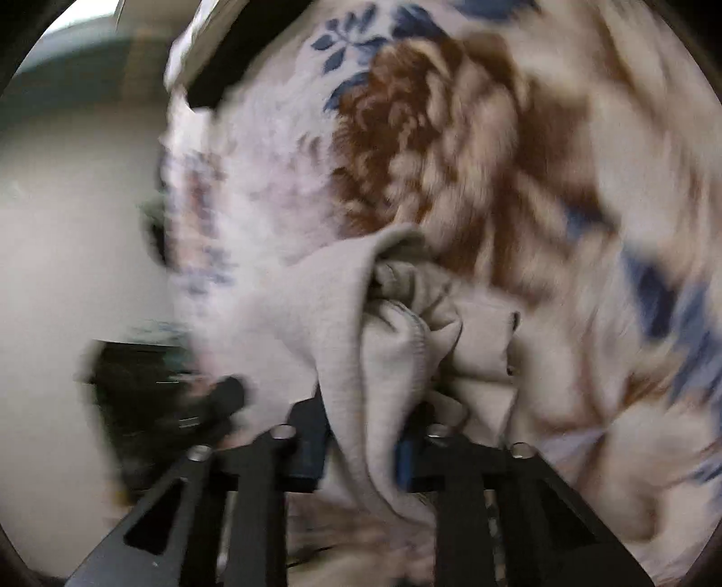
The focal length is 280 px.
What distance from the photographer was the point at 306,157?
0.593 ft

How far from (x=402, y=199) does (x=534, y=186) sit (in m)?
0.066

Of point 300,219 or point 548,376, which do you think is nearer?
point 548,376

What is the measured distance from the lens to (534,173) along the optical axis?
8.5 centimetres

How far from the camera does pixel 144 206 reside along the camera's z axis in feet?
5.030

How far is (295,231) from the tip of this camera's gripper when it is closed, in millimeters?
127

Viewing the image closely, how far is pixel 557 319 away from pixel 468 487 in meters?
0.074

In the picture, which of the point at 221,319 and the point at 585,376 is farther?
the point at 221,319

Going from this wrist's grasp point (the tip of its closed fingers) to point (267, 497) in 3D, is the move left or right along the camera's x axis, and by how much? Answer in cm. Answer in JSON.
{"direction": "left", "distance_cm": 2.3}

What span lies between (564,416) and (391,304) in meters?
0.094

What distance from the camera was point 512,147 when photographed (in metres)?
0.088

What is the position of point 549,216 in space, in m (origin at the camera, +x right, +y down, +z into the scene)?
(0.075, -0.034, 0.085)

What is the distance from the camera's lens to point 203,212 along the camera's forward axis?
0.396 m

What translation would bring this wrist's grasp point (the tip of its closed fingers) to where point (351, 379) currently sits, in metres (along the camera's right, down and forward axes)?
(-0.003, -0.013, -0.044)

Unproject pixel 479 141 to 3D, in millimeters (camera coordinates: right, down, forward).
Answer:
(54, -71, 98)

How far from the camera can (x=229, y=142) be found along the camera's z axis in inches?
11.34

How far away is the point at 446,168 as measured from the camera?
0.112 meters

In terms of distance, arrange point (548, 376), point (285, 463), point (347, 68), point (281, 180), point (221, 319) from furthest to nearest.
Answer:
1. point (221, 319)
2. point (281, 180)
3. point (347, 68)
4. point (548, 376)
5. point (285, 463)

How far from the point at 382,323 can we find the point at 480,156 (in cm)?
8.3

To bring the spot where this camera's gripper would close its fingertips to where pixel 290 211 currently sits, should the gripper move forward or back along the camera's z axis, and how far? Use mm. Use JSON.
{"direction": "forward", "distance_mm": 75}

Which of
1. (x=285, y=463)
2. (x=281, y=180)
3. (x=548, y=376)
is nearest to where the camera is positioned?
(x=285, y=463)

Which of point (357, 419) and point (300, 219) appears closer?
point (357, 419)

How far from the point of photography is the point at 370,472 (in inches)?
3.22

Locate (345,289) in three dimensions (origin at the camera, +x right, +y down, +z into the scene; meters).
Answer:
(-0.004, -0.005, 0.092)

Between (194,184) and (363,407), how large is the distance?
55.0 cm

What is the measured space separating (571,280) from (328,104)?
0.180 m

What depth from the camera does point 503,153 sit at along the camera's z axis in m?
0.091
